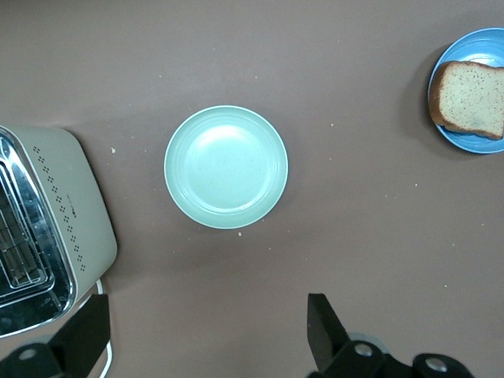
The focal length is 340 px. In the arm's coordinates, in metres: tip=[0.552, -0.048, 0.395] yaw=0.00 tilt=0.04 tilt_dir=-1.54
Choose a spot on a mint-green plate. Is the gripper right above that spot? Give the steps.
Mint-green plate: pixel (225, 157)
Where the gripper would land: (224, 181)
Gap right in the picture ~ 0.002 m
Gap up in the picture ~ 0.040 m
Picture right, in the arm's axes = (cos(yaw), sin(yaw)) = (cos(0.00), sin(0.00)) = (1.000, 0.000)
Picture up, in the arm's axes = (-sin(yaw), cos(yaw)) = (0.000, 1.000)
Move = gap right * picture right + gap up * picture up = 0.002 * (1.000, 0.000) + 0.040 * (0.000, 1.000) = (0.002, 0.040) m
Target = tip + move = (0.552, -0.048) + (0.002, 0.040) = (0.554, -0.008) m
Length of the move = sqrt(0.002**2 + 0.040**2) = 0.040 m
Lined up (within 0.02 m)? 0.040 >= 0.02, so no
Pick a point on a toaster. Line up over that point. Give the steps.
Toaster: pixel (24, 183)
Where the gripper would land: (224, 181)
Gap right in the picture ~ -0.223 m
Gap up in the picture ~ 0.029 m
Picture right, in the arm's axes = (cos(yaw), sin(yaw)) = (cos(0.00), sin(0.00)) = (1.000, 0.000)
Picture up, in the arm's axes = (-sin(yaw), cos(yaw)) = (0.000, 1.000)
Move = gap right * picture right + gap up * picture up = -0.223 * (1.000, 0.000) + 0.029 * (0.000, 1.000) = (-0.223, 0.029) m
Target = tip + move = (0.552, -0.048) + (-0.223, 0.029) = (0.329, -0.019) m
Length of the move = sqrt((-0.223)**2 + 0.029**2) = 0.225 m
Lined up already (within 0.02 m)? 0.225 >= 0.02, so no
